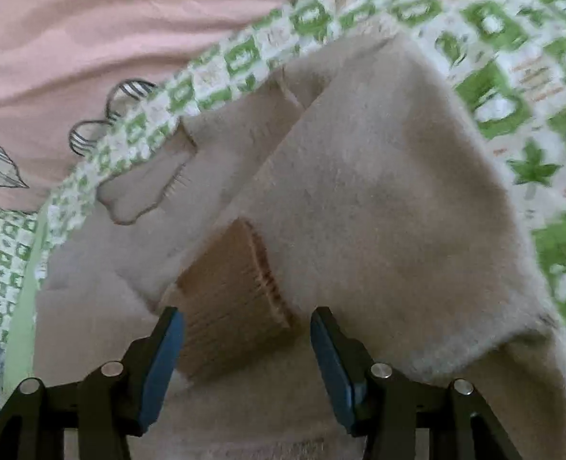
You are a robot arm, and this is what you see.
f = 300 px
The beige fuzzy garment at (383, 190) sits 130 mm from the camera.
Measured from the camera, the farther of pixel (15, 187) and pixel (318, 28) is pixel (15, 187).
Pixel (259, 38) is at a depth of 265 mm.
Of pixel (101, 395) and pixel (478, 230), the one sitting further away is pixel (478, 230).
Of pixel (374, 259) and pixel (276, 59), the lower depth value goes to pixel (374, 259).
